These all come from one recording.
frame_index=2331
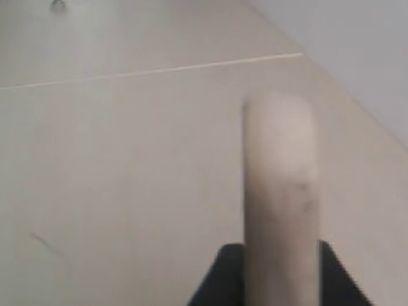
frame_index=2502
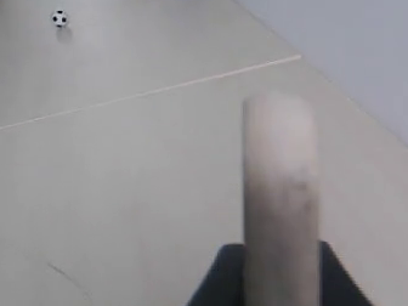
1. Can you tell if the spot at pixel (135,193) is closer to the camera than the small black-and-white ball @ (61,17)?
Yes.
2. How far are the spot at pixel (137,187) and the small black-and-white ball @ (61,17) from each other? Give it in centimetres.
Straight line: 77.1 centimeters.
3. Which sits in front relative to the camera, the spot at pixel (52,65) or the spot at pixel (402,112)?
Should be the spot at pixel (402,112).
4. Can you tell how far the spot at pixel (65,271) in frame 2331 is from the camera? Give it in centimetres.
It's roughly 47.2 centimeters from the lens.
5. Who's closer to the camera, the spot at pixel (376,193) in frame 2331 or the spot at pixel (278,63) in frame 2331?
Pretty sure it's the spot at pixel (376,193) in frame 2331.
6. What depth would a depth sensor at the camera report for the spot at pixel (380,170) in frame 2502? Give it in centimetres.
That's 57.5 centimeters.
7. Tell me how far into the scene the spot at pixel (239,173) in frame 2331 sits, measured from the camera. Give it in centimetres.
I'd say 58.2 centimeters.
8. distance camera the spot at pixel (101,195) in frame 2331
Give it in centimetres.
The spot at pixel (101,195) in frame 2331 sits about 56.3 centimeters away.
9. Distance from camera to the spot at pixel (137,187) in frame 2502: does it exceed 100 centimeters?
No.
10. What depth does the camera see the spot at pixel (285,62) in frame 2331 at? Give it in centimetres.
I'd say 84.5 centimeters.
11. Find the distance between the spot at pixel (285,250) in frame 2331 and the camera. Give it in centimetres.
8.1 centimeters, roughly.
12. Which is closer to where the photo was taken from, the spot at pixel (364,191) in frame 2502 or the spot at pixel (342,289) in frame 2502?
I'd say the spot at pixel (342,289) in frame 2502.
